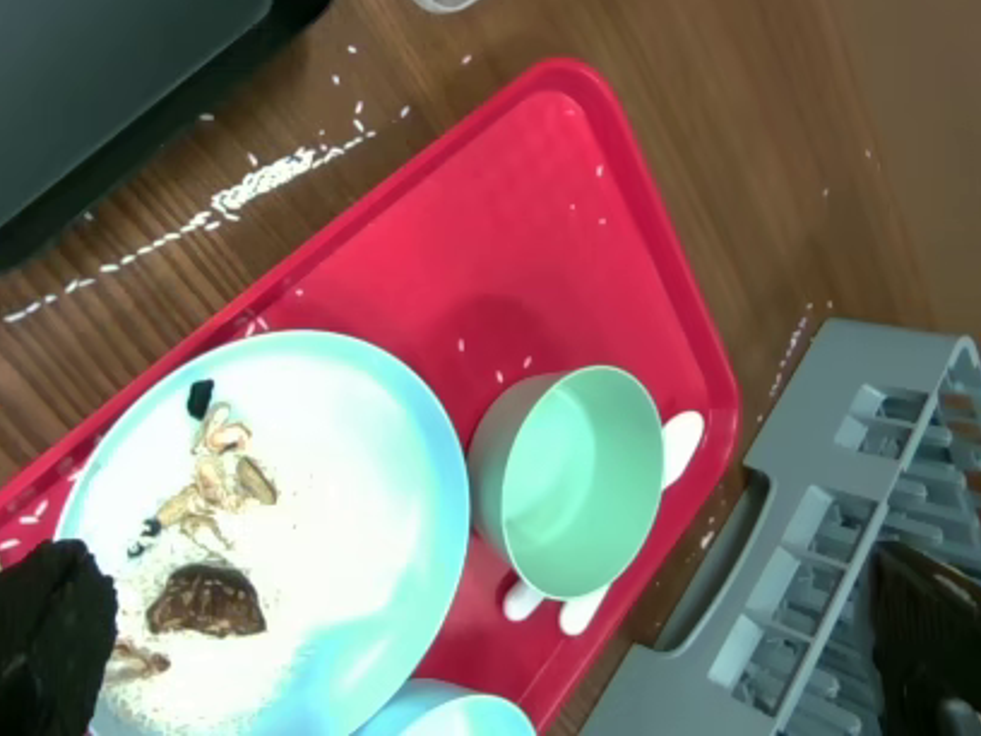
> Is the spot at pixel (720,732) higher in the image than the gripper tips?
No.
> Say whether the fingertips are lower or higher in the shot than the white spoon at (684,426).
In the shot, the fingertips appear lower than the white spoon at (684,426).
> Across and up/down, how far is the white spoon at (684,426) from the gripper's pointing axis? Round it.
In the tool frame, pointing the fingers straight at the white spoon at (684,426) calls for a shift of 5 inches right and 9 inches down.
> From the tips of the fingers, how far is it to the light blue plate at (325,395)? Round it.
Distance from the fingertips to the light blue plate at (325,395): 10 inches.
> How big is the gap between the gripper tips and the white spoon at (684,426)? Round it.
The Euclidean distance from the gripper fingertips to the white spoon at (684,426) is 17 inches.
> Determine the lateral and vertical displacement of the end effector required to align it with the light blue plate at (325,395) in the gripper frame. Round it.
In the gripper's frame, pointing the fingers straight at the light blue plate at (325,395) calls for a shift of 3 inches left and 4 inches down.
